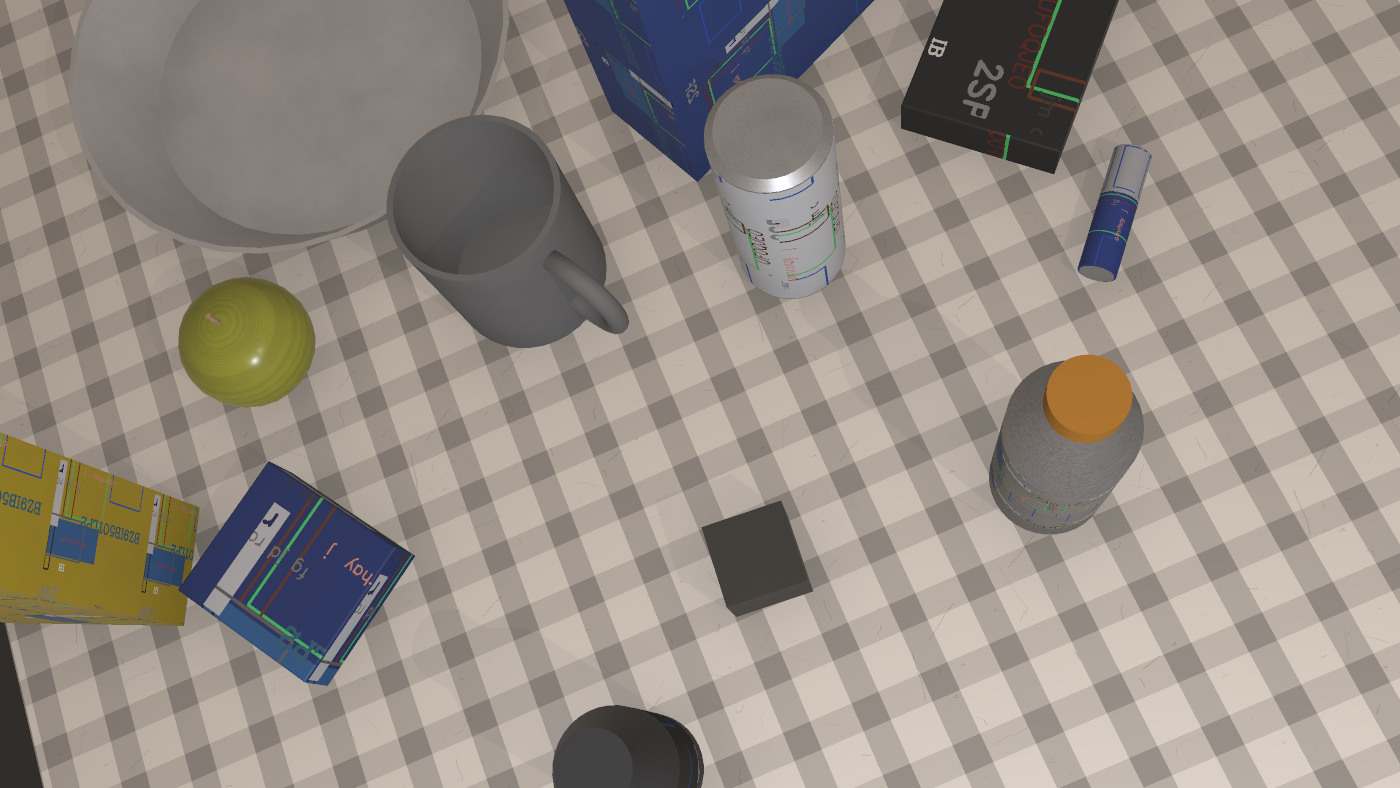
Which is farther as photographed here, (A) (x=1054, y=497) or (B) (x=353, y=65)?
(B) (x=353, y=65)

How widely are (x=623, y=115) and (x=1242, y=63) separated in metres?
0.31

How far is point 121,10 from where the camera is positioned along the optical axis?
0.72m

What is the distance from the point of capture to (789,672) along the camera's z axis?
608 millimetres

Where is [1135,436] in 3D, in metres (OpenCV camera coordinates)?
(0.167, 0.016, 0.507)

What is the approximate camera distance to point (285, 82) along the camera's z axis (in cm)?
72.9

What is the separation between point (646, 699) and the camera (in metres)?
0.61

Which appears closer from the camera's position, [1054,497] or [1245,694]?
[1054,497]

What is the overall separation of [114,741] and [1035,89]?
0.55 metres

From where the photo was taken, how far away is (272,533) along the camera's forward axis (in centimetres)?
63.3

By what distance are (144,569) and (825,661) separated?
1.051 feet

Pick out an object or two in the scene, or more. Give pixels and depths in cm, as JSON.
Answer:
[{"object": "mug", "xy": [491, 218], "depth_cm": 68.8}, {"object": "battery", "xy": [1114, 213], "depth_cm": 62.6}]

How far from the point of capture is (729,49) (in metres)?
0.61

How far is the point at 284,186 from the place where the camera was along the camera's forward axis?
28.00 inches

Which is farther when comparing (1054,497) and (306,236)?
(306,236)

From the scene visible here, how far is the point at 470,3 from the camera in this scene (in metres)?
0.72

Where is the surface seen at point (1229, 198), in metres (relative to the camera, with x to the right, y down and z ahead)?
(0.255, -0.094, 0.639)

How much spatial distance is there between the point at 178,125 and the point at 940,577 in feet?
1.56
